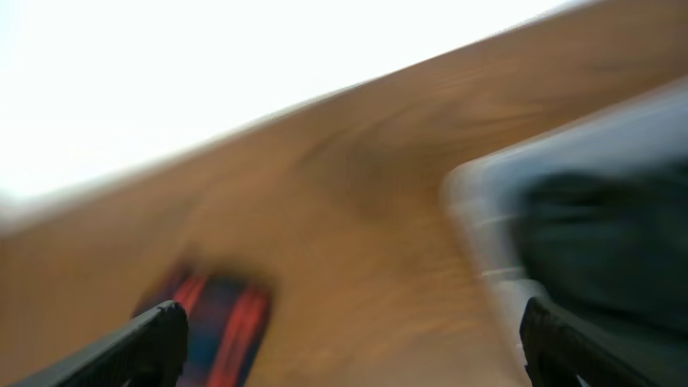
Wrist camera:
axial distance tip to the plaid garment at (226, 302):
0.24 metres.
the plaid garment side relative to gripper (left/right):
Left.
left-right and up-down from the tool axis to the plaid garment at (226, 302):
Left: 0.14 metres / down: 0.22 metres.
